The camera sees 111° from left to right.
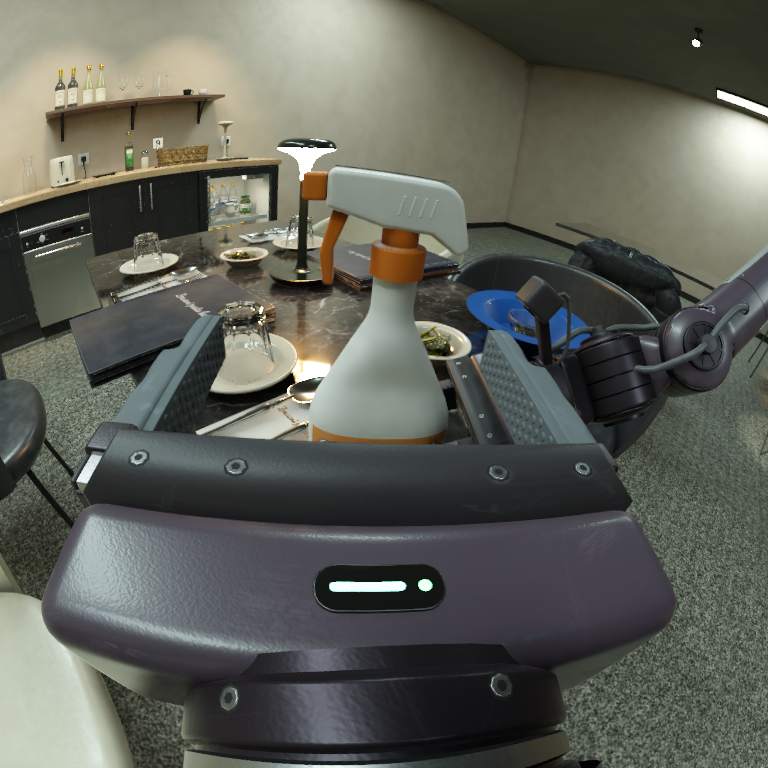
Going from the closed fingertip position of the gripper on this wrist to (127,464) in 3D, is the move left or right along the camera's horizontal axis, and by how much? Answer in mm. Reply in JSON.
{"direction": "left", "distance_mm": 38}

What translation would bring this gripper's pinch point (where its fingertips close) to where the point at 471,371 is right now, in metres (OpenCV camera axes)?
(0.083, 0.007, 0.155)

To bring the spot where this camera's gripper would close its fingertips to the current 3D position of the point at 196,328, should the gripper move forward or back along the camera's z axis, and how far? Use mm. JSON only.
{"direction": "back", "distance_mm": 25}

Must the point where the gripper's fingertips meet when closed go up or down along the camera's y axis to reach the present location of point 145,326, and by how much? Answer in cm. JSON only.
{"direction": "up", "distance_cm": 7.1}

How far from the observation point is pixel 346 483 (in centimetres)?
6.9

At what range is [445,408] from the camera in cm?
28.4

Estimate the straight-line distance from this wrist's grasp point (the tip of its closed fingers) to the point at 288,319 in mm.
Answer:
506

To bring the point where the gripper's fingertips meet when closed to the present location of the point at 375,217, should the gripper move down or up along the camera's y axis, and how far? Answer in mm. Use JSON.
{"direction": "up", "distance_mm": 74}

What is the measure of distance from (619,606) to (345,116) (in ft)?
13.47

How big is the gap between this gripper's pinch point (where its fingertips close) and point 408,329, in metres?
0.09

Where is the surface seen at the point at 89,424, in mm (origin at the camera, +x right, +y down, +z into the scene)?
(-1255, 173, 1358)

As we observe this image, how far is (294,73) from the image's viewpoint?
261.3cm

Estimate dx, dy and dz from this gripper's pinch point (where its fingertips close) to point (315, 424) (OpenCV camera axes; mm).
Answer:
(-37, 46, 114)

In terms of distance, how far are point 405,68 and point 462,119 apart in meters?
1.23

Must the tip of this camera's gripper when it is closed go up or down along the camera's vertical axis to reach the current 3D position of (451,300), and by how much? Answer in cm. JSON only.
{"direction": "up", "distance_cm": 15.2}

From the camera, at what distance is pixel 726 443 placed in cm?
167.8

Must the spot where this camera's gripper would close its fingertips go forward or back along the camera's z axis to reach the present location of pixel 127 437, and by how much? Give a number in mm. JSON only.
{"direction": "back", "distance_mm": 92}

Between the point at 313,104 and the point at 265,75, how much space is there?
562 mm

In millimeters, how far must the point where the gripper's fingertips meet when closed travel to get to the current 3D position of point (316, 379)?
328

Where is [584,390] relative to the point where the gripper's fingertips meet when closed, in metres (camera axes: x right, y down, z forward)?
(0.169, 0.023, 0.121)
